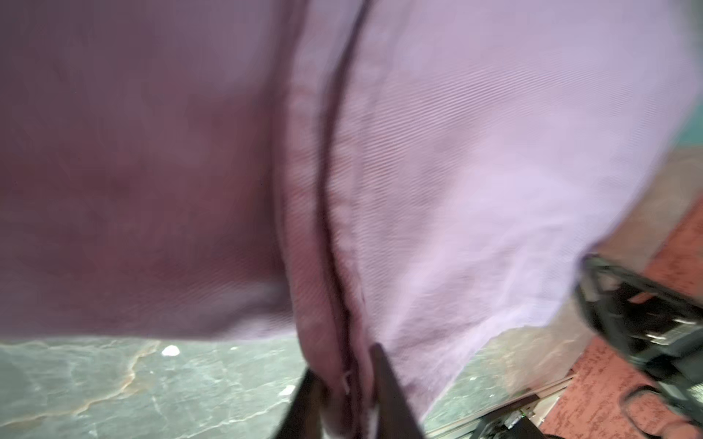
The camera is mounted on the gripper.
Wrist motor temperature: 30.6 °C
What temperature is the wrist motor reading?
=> 30.6 °C
In this picture, how far from the camera is pixel (74, 263)? Roughly is fine.
=> 8 cm
What's the depth to the spot at (456, 152)? Roughly is fine.
=> 11 cm
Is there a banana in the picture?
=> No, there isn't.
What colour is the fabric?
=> The fabric is a pinkish purple.
How far from the camera would you say pixel (89, 135) is? Roughly is fine.
=> 7 cm
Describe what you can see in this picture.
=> A piece of pinkish-purple cloth with a raised fold lies over a greenish, marble-patterned surface, with dark gripper tips at the bottom edge and a blurry black object on the right.
